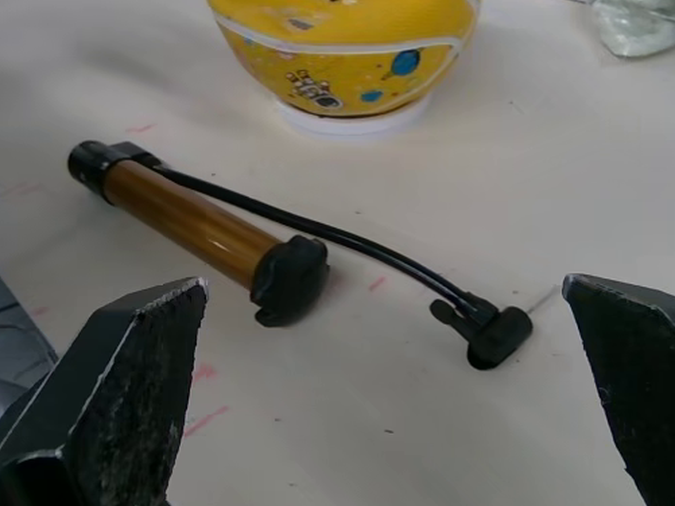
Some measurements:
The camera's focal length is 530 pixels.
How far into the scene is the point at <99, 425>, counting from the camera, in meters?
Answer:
0.06m
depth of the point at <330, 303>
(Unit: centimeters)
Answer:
26cm
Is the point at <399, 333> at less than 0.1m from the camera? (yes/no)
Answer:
No
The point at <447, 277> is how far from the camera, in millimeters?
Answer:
264mm
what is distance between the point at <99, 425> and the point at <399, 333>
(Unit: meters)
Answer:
0.19m
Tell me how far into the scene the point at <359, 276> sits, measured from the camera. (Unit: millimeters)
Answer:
271mm
